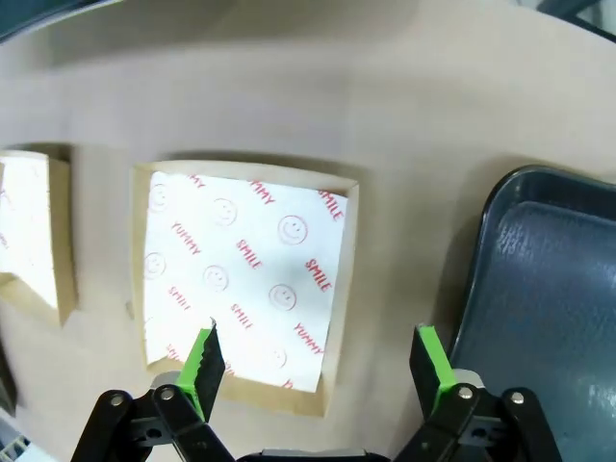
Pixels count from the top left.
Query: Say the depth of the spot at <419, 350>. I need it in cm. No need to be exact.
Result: approximately 12 centimeters
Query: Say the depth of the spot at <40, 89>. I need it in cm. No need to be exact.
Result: approximately 22 centimeters
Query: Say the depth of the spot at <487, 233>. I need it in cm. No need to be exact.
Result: approximately 16 centimeters
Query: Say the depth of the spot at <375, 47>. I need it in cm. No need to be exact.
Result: approximately 17 centimeters
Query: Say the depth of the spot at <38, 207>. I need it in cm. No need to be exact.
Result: approximately 25 centimeters
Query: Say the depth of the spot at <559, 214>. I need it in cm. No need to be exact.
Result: approximately 17 centimeters
